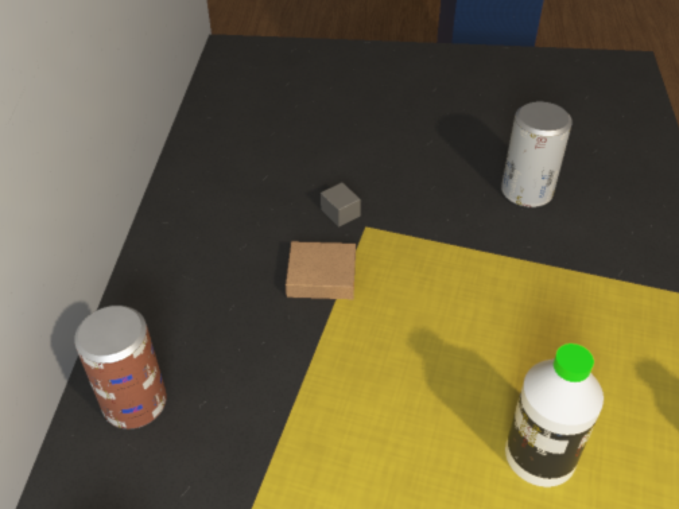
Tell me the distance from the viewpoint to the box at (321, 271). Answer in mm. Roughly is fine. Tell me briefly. Looks like 892 mm.
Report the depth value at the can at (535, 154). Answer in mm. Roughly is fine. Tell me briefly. Roughly 929 mm.
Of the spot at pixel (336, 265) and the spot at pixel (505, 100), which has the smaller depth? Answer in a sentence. The spot at pixel (336, 265) is nearer the lens.
